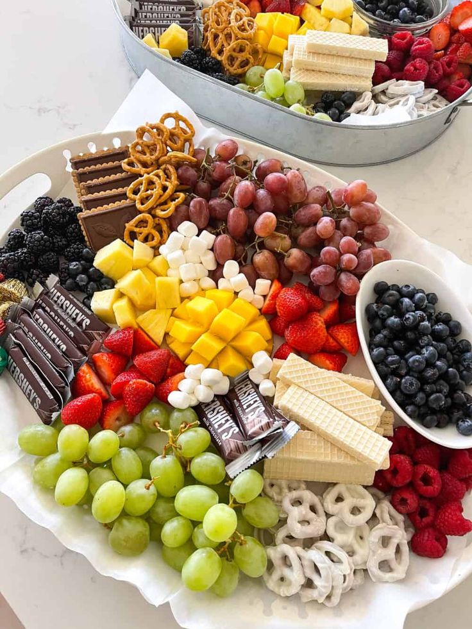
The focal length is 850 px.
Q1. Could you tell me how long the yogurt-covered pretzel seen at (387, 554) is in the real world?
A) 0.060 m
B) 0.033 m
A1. B)

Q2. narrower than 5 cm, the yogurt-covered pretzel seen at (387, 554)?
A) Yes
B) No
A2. A)

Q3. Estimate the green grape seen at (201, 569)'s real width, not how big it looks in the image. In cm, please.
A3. 1.9 cm

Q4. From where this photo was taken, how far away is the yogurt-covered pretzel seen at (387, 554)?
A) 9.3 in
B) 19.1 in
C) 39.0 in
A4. B)

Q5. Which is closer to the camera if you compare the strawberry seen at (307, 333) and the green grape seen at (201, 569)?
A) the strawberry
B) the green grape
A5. B)

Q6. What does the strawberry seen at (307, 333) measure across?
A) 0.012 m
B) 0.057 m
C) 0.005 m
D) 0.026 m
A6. D)

